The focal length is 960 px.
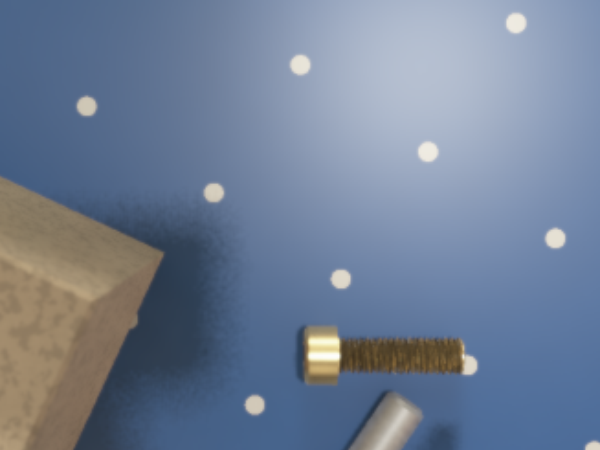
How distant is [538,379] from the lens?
0.694 ft

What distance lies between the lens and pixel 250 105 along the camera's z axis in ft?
0.678

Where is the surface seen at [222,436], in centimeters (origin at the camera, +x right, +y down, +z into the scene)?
(-1.7, 4.6, 21.0)

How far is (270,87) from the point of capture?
20.7 cm

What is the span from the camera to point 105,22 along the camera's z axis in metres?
0.205

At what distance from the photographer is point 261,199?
0.208m

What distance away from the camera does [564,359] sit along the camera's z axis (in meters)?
0.211

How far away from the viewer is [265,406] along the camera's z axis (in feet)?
0.690

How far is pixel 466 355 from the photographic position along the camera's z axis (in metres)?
0.211

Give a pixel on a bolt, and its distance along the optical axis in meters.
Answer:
[377, 355], 0.202 meters

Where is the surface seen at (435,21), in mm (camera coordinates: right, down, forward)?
(29, -44, 207)
